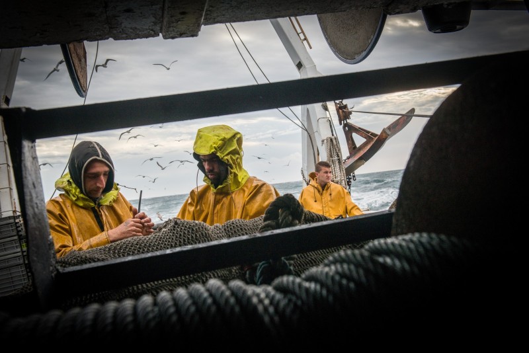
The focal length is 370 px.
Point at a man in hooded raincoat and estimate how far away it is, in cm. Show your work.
Pixel: (92, 204)
Opposite edges: (81, 142), (98, 245)
Size in the image = √((98 − 81)² + (245 − 142)²) = 104 px
Physical size ≈ 60.0 cm
Distance = focal length × physical size / size in the image = 370 × 60.0 / 104 = 213.5 cm
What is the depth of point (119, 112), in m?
1.00
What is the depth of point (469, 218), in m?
0.95
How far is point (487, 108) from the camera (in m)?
0.92
